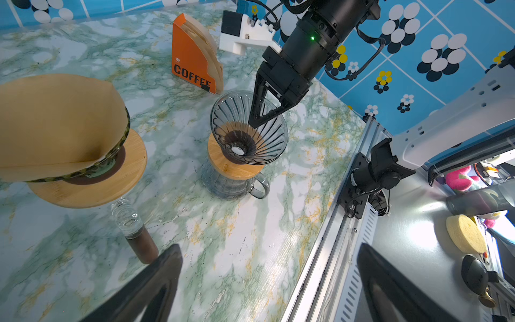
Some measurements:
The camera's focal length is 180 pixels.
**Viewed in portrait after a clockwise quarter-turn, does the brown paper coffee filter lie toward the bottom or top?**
top

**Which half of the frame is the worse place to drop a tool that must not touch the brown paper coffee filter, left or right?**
left

